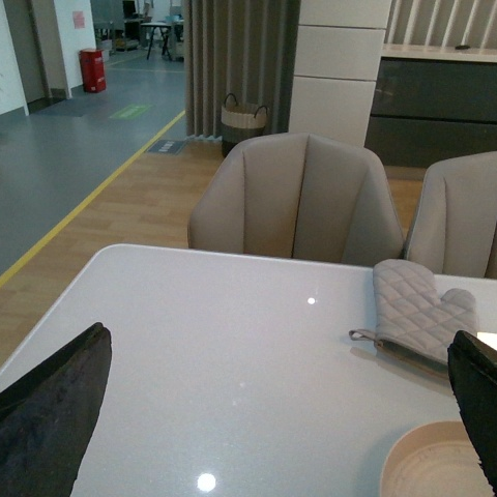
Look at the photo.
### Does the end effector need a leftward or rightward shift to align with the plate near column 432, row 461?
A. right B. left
A

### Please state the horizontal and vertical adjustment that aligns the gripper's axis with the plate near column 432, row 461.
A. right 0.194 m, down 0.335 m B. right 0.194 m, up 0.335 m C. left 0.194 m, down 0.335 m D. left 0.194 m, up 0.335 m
A

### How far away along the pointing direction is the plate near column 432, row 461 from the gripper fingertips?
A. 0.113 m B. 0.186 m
B

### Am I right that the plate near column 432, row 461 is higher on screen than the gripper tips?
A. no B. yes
A

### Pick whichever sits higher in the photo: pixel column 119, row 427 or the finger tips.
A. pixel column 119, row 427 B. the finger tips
B

